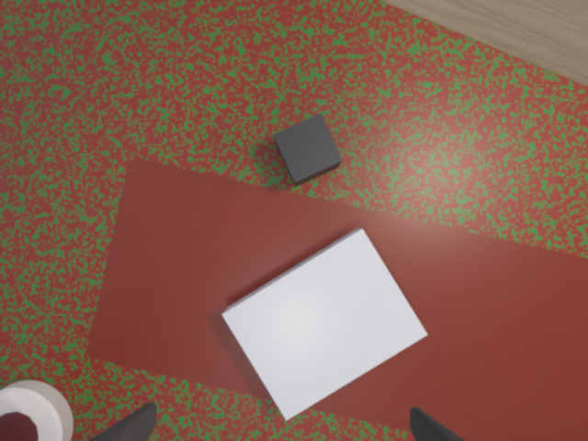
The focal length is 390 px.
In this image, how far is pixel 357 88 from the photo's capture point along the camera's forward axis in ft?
1.280

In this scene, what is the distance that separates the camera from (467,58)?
0.389 m

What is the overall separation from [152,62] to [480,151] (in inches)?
13.48

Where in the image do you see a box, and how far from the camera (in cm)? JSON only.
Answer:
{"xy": [323, 322], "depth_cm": 35.6}

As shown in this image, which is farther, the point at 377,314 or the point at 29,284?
the point at 29,284

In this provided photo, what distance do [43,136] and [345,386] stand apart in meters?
0.396

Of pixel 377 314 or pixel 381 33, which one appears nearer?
pixel 377 314

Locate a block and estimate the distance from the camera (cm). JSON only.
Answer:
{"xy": [308, 150], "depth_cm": 34.4}

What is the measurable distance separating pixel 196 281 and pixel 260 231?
0.268 feet

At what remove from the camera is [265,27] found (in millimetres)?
392

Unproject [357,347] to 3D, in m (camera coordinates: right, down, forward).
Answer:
(0.058, 0.117, 0.355)

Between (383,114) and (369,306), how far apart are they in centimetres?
19.0

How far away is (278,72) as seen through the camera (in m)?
0.391

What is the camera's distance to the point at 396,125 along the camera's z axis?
38.9cm

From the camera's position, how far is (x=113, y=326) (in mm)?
391

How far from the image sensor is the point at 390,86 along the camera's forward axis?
39.0 cm

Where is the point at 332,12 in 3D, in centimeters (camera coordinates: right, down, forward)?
(3.8, -21.0, 39.1)

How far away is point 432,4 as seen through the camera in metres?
1.170
